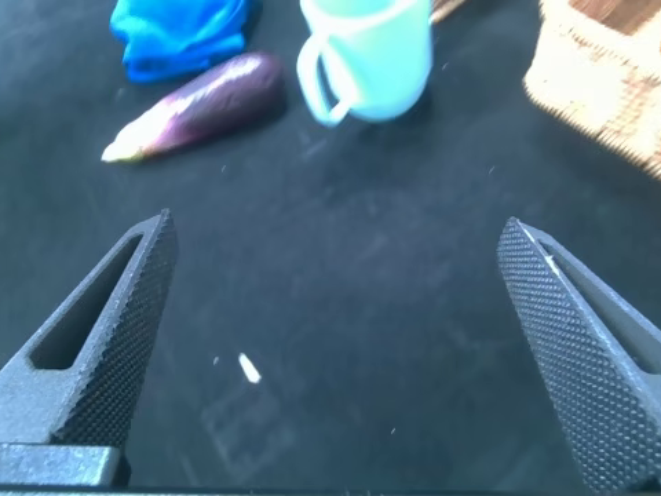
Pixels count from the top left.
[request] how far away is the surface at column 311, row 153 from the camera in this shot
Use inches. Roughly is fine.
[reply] 13 inches
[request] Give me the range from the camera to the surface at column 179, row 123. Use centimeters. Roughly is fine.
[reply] 35 centimeters
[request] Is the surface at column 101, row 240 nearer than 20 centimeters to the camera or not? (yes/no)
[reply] no
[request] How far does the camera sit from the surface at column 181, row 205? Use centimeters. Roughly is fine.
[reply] 35 centimeters
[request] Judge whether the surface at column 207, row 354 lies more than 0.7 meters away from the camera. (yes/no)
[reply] no
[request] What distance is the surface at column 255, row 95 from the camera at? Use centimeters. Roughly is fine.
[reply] 35 centimeters
